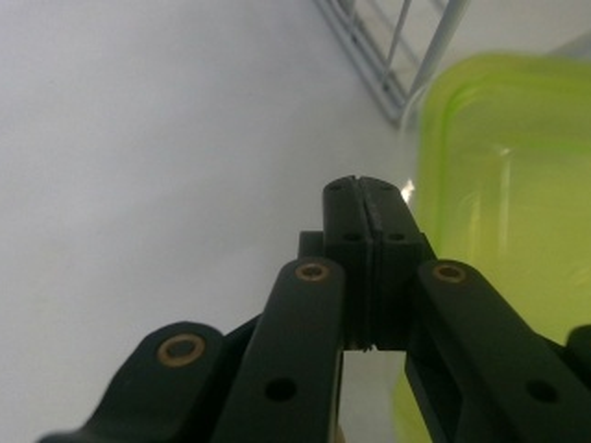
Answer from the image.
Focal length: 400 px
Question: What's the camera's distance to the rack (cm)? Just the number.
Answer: 15.2

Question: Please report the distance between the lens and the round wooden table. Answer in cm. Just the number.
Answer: can't see any round wooden table

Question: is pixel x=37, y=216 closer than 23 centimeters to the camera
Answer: yes

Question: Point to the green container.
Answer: x=577, y=202

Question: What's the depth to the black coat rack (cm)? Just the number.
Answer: black coat rack not visible

